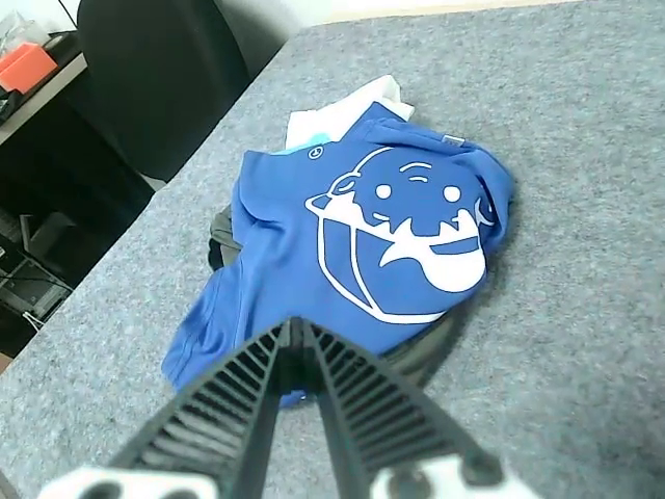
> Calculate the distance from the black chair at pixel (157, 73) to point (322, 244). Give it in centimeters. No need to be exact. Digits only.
53
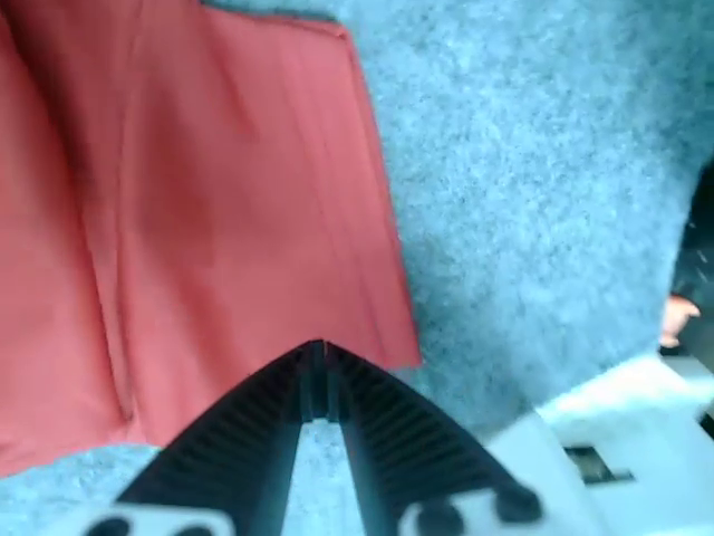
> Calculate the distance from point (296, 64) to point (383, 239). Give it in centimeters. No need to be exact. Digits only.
6
